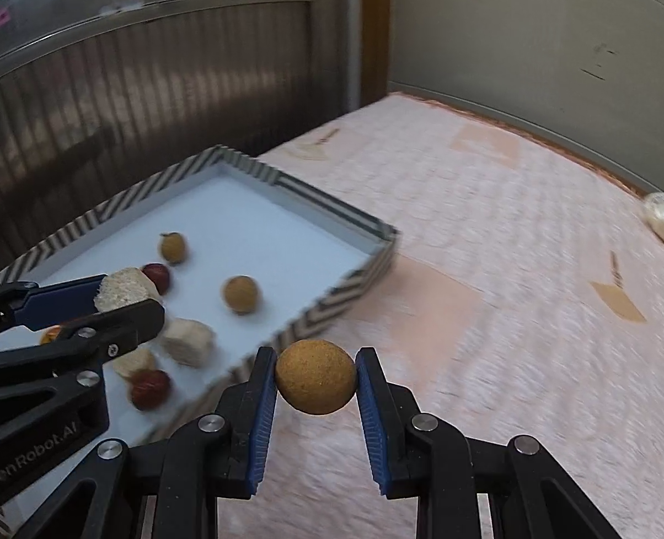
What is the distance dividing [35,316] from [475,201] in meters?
0.376

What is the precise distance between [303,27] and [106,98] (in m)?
0.386

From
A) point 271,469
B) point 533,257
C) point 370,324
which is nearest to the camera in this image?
point 271,469

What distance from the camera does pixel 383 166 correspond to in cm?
37.8

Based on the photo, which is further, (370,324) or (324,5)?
(324,5)

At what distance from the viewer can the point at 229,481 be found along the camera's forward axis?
0.063m

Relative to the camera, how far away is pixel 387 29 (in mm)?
634

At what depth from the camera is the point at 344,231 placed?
0.271m

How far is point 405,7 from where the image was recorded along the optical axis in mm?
594

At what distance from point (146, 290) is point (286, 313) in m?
0.102

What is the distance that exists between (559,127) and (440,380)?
26.47 inches

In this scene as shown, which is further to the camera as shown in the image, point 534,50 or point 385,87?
point 385,87

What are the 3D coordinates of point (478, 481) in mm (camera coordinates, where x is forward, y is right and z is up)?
(64, 36, -50)

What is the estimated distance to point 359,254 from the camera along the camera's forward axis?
0.266m

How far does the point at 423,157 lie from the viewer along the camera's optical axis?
0.402m

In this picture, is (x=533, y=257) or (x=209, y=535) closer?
(x=209, y=535)

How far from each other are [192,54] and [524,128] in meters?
0.651

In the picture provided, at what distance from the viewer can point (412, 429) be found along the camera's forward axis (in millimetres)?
75

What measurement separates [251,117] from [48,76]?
0.349 metres

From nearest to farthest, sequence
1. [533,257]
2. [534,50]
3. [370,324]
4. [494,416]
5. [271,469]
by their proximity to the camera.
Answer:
[271,469]
[494,416]
[370,324]
[533,257]
[534,50]

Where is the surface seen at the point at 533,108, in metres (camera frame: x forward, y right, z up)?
(0.576, 0.438, 0.342)

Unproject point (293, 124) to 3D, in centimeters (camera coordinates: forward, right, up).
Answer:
(62.1, -7.3, 28.6)

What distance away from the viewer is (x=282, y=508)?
0.138 meters
